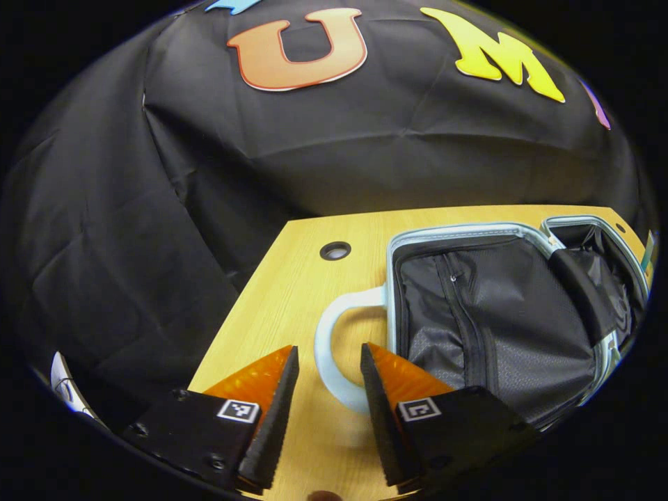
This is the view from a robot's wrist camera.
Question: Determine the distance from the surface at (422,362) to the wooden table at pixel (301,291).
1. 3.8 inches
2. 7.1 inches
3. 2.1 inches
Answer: 2

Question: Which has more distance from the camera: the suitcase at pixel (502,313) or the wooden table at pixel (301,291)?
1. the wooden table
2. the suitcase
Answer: 1

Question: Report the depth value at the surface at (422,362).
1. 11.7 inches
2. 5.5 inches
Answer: 2

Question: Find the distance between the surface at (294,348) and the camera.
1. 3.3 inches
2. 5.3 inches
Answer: 2

